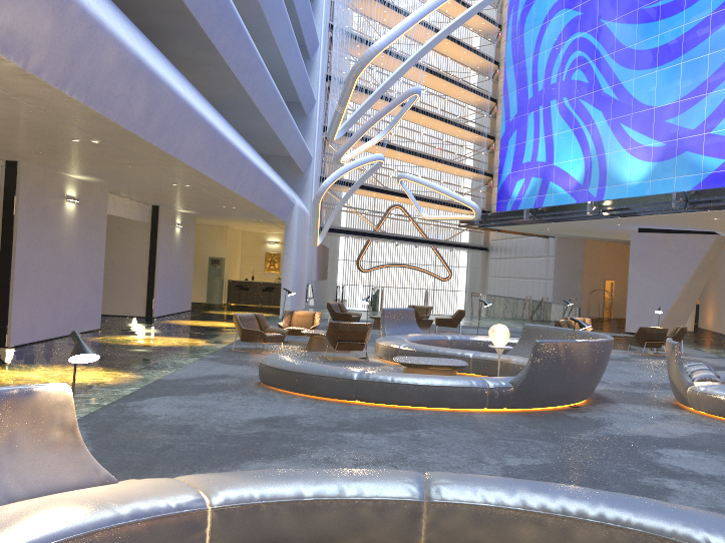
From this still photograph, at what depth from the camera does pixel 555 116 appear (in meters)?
37.3

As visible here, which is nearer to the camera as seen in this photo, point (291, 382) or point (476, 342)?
point (291, 382)

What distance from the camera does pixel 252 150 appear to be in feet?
76.7

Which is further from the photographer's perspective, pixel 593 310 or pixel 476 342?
pixel 593 310

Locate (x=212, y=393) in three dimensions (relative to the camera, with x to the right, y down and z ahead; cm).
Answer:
(-203, 165, 1218)

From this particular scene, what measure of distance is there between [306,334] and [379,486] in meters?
13.6

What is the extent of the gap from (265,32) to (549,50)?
14911 mm

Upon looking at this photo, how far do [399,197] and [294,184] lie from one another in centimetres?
1322

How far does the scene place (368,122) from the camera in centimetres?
3090

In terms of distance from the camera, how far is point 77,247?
66.0ft

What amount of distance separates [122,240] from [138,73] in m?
17.0

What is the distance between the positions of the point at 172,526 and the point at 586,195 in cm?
3132

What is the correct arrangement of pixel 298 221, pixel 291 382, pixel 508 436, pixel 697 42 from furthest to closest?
pixel 298 221, pixel 697 42, pixel 291 382, pixel 508 436

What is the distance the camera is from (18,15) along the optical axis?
783 centimetres

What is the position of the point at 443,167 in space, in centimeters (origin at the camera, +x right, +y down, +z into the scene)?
(528, -674, 5749)

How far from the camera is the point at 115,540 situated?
15.7 feet

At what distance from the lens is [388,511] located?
557 cm

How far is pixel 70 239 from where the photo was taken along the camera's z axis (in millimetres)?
19614

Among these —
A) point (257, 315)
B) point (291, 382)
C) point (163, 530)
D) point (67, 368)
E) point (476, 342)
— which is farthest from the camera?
point (476, 342)

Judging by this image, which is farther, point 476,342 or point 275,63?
point 275,63

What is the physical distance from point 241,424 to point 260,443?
3.48 feet

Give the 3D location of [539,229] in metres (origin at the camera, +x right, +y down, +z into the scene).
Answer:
(8.17, -1.92, 40.48)

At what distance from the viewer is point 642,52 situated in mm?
31293
